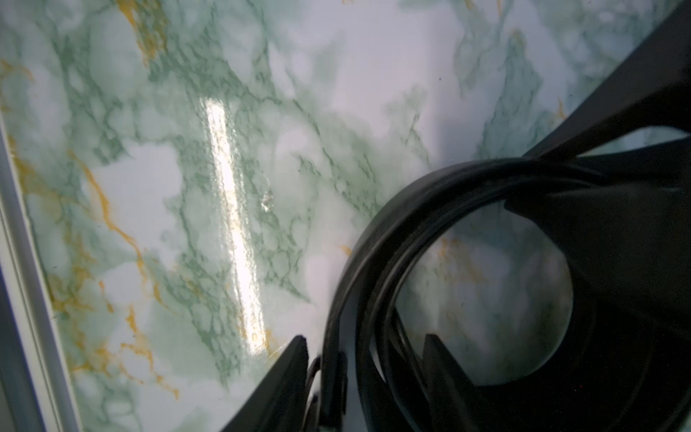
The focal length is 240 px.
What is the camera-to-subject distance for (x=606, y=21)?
123mm

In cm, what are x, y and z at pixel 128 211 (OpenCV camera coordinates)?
(-10.0, 0.0, 10.5)

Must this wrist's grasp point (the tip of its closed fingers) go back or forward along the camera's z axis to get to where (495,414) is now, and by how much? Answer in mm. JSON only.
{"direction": "back", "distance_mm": 45}

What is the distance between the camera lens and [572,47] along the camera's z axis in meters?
0.122

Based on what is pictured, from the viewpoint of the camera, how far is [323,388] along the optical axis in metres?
0.088

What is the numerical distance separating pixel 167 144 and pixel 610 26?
0.727 ft

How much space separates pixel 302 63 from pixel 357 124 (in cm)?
3.5

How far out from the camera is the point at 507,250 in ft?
0.419

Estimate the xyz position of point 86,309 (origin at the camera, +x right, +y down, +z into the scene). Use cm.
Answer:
(-12.1, 4.0, 10.7)

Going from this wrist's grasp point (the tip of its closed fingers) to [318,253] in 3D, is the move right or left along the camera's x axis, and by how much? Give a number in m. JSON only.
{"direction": "left", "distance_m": 0.020}

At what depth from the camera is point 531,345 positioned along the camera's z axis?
0.442 feet

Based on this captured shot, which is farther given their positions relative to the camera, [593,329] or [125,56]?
[593,329]

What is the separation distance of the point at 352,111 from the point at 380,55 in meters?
0.027

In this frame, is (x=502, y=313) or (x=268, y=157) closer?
(x=268, y=157)

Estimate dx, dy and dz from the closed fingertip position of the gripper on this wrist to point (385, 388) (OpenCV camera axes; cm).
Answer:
(1.0, 1.6, 0.3)

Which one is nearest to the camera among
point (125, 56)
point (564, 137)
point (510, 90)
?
point (564, 137)

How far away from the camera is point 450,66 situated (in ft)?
0.380

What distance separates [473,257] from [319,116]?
0.101 meters

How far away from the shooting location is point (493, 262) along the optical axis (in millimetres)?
128

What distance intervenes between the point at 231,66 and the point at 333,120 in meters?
0.049

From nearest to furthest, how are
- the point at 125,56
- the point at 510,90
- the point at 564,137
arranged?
the point at 564,137
the point at 125,56
the point at 510,90

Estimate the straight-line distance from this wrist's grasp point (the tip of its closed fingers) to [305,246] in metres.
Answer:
0.048

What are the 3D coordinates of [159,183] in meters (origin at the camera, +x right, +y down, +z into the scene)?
(-0.087, -0.012, 0.106)

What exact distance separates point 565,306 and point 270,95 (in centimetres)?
18.5

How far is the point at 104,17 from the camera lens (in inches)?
3.85

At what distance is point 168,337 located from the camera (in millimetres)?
112

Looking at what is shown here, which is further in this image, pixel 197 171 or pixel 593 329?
pixel 593 329
